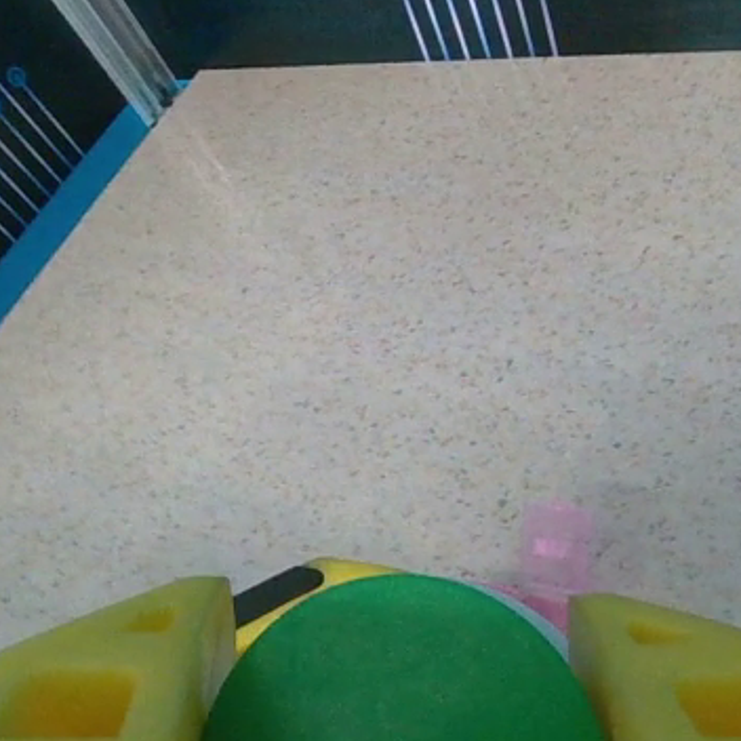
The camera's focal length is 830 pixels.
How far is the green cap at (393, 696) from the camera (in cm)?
7.8
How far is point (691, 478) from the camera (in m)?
0.381
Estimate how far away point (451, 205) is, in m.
0.553
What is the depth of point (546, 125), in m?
0.568
